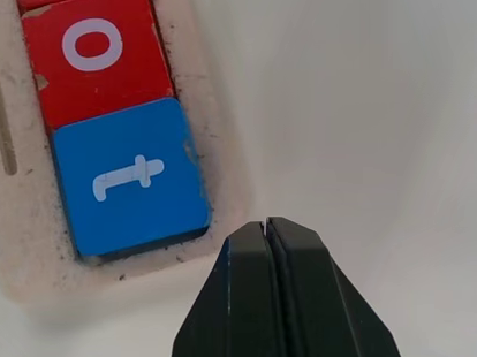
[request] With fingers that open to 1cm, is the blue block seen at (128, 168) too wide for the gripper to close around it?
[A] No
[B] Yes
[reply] B
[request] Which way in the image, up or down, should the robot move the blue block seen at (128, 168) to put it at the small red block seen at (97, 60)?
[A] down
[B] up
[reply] B
